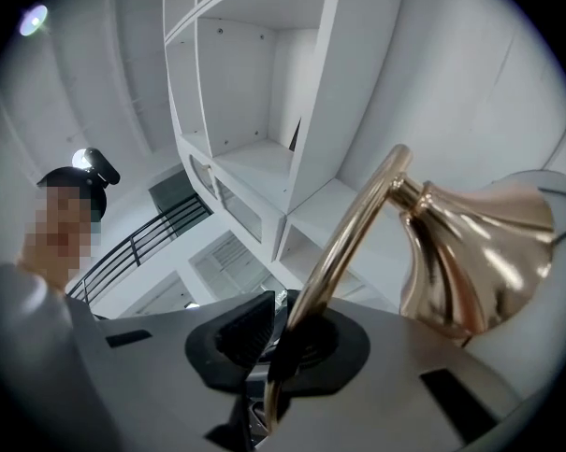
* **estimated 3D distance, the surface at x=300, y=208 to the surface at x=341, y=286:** 0.8 feet
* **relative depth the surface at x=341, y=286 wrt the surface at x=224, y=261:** -7.8 feet
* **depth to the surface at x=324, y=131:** 0.6 feet
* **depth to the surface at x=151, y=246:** 6.6 feet
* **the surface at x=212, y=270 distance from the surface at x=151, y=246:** 4.2 feet
